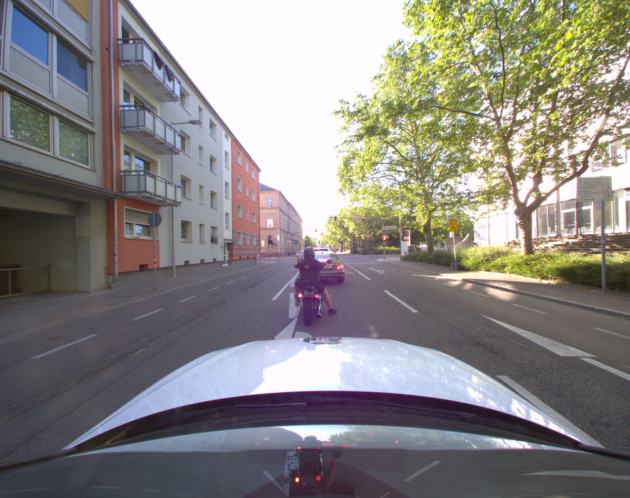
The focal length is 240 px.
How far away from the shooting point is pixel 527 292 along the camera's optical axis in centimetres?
785

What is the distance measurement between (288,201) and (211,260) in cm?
4311

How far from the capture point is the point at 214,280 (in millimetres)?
12729

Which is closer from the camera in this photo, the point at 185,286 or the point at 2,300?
the point at 2,300

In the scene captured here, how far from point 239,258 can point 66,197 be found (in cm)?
1599

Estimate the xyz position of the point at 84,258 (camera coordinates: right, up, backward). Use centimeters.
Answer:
(-887, -40, -889)

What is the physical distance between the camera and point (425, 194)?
17605mm

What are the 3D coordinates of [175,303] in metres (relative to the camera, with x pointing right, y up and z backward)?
(-4.45, -1.71, -7.26)

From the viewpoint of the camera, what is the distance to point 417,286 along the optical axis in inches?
368

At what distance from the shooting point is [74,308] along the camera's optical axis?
6.76 meters

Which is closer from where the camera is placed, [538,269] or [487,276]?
[538,269]

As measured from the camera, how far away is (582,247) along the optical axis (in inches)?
569

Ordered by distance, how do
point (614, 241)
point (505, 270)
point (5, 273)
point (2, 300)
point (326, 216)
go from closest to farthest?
1. point (2, 300)
2. point (5, 273)
3. point (505, 270)
4. point (614, 241)
5. point (326, 216)

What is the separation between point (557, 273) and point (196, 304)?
1280 centimetres

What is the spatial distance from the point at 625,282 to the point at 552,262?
107 inches

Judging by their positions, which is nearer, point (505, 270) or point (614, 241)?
point (505, 270)

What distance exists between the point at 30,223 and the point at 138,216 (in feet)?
11.1

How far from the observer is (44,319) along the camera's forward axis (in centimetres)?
573

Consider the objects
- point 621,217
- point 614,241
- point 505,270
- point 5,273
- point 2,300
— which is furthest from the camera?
point 621,217

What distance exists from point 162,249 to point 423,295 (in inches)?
503

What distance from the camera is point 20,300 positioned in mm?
7433

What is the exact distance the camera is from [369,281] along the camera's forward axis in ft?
35.8

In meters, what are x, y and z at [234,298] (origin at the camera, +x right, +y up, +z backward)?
(-2.81, -1.66, -7.82)
